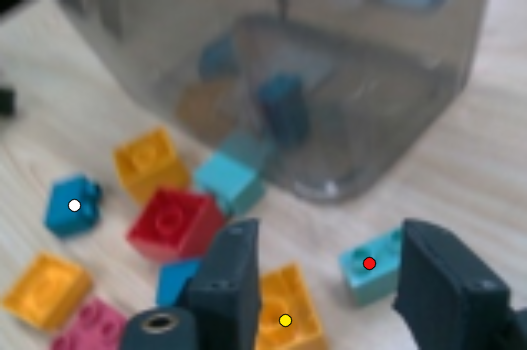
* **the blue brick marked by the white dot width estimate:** 3 centimeters
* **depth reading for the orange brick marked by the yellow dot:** 15 centimeters
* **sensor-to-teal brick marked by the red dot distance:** 15 centimeters
